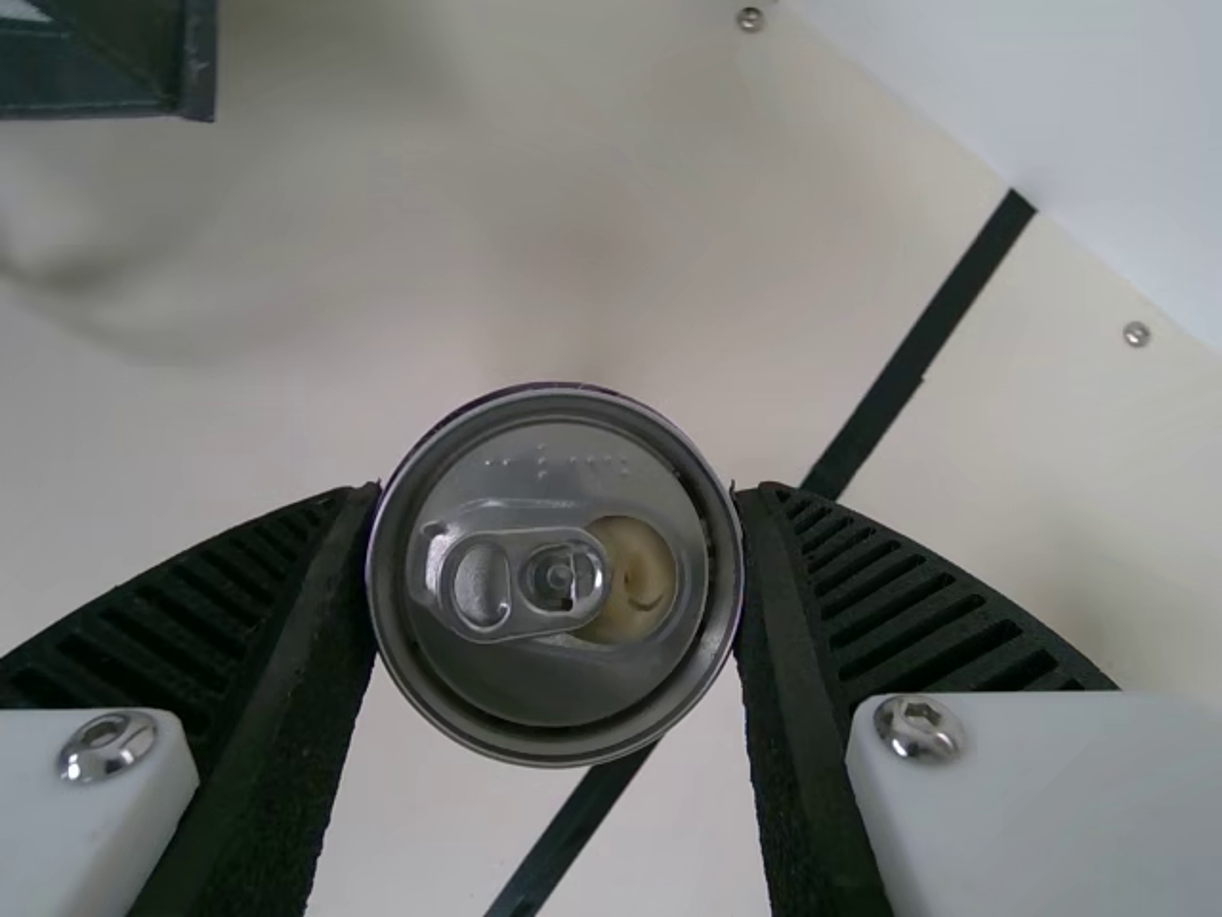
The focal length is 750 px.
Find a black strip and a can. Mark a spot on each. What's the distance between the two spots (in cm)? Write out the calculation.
Black strip: at (961, 287), depth ≈ 37.6 cm
Can: at (554, 564), depth ≈ 10.5 cm
Gap across the image ≈ 20.9 cm
Depth gap = 37.6 − 10.5 = 27.1 cm
Distance = √(gap across the image² + depth gap²) = √(20.9² + 27.1²) = 34.2 cm
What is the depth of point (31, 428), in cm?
31.6
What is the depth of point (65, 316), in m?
0.323
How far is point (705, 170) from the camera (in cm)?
36.7
